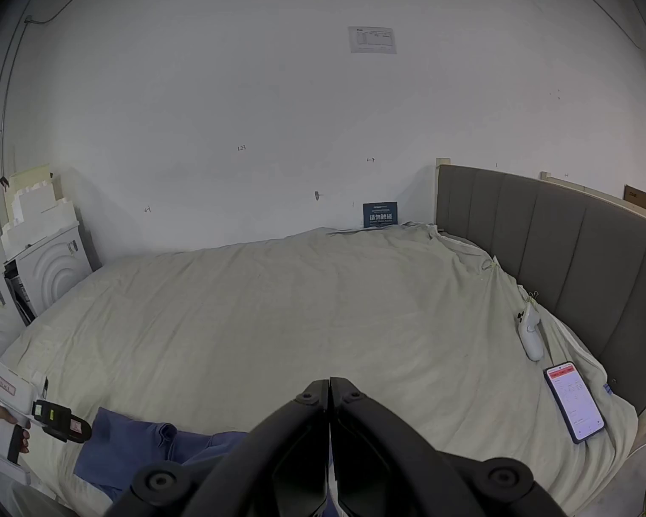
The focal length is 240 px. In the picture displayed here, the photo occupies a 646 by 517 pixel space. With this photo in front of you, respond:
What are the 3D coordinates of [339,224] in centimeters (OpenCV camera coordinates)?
(8.3, -17.4, 121.2)

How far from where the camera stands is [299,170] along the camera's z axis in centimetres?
110.8

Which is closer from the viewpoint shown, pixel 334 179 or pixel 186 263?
pixel 186 263

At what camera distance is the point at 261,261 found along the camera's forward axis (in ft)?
2.898

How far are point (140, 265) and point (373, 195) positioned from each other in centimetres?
125.1

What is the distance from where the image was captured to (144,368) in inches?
16.13

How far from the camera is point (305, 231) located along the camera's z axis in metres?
1.222

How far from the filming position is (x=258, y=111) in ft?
3.248

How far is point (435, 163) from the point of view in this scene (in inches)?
42.89

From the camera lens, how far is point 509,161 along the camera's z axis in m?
1.055

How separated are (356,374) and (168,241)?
130.3 cm

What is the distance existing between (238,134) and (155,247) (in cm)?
81.5

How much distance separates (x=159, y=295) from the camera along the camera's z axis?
71.0 centimetres

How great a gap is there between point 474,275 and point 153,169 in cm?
152.9

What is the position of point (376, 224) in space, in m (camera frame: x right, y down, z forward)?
(0.273, -0.174, 1.214)

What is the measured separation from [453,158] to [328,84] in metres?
0.722

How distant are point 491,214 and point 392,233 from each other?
45.2 centimetres

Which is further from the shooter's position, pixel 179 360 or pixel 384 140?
pixel 384 140

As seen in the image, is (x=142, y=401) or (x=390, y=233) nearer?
(x=142, y=401)

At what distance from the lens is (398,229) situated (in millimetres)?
1064

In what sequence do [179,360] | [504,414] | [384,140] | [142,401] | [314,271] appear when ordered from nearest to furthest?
[504,414]
[142,401]
[179,360]
[314,271]
[384,140]

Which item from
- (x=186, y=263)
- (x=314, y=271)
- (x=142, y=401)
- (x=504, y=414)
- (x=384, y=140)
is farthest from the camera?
(x=384, y=140)

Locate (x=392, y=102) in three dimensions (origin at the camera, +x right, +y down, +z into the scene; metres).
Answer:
(0.320, -0.755, 0.978)
